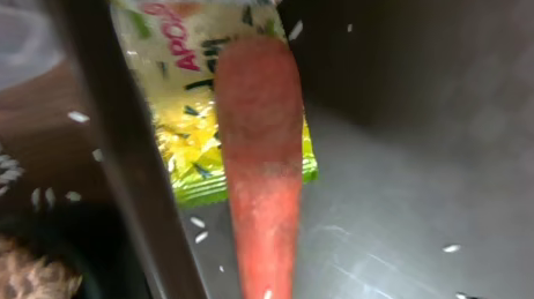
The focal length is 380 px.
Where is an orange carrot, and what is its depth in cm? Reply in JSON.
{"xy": [258, 79], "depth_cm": 11.1}
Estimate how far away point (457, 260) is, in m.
0.155
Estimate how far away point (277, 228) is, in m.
0.131
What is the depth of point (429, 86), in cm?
13.6
